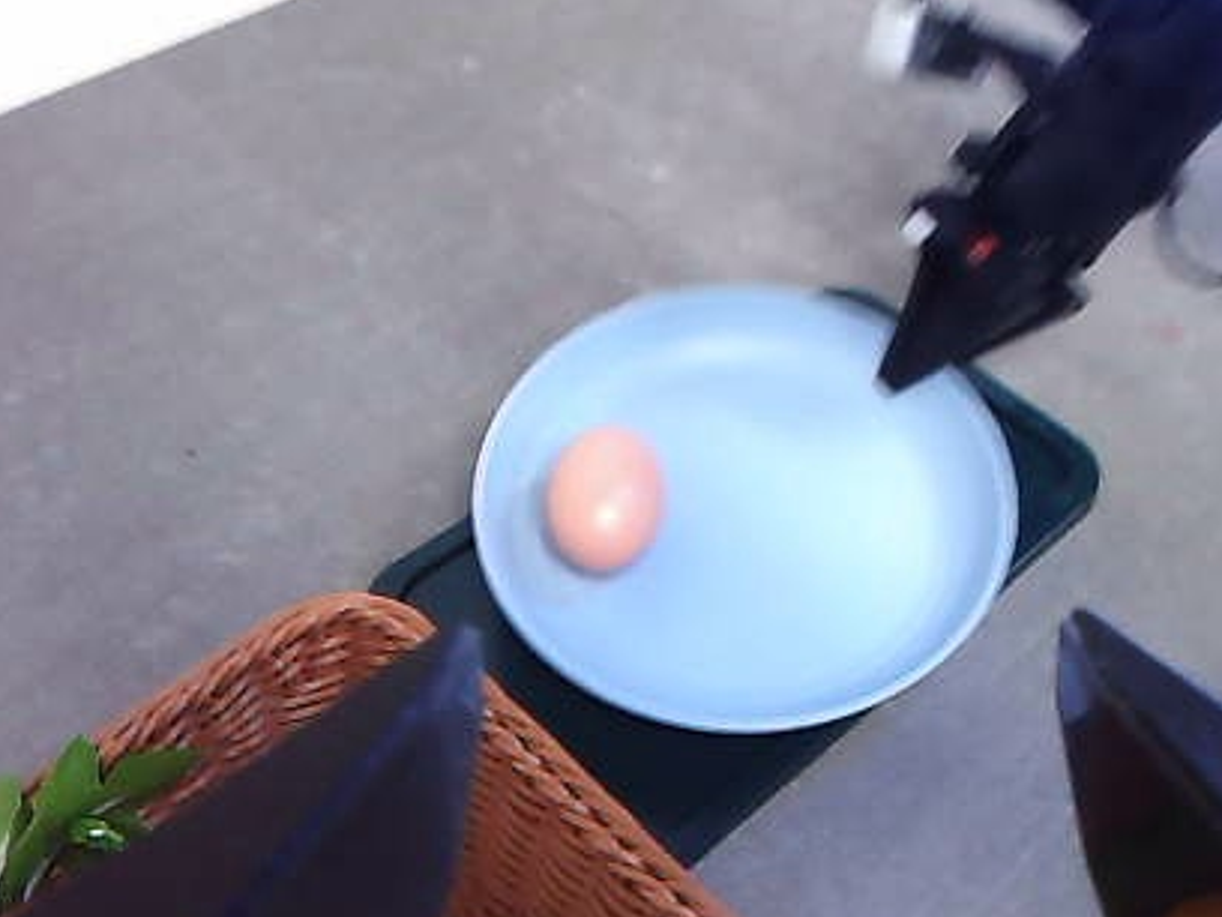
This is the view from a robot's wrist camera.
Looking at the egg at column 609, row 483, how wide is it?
Roughly 4.5 cm.

